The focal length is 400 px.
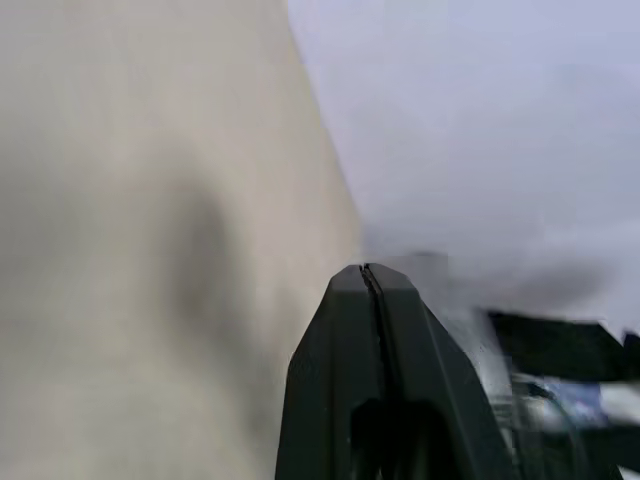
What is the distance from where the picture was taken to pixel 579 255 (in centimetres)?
79.3

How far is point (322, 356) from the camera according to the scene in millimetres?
66

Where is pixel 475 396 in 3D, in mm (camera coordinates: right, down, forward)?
(24, 23, 61)

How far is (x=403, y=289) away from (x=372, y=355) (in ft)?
0.050

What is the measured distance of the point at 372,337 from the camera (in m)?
0.069

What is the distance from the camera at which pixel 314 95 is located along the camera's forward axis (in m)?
0.530

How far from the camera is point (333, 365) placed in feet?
0.212

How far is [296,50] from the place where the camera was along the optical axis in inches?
18.02

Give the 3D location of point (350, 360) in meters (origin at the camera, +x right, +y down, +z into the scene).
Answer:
(0.005, 0.018, 0.066)

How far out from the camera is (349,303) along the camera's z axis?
0.238 feet

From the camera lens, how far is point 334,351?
0.218 feet

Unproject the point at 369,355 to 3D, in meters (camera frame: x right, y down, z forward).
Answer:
(0.009, 0.018, 0.067)

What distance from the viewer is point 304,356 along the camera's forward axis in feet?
0.220
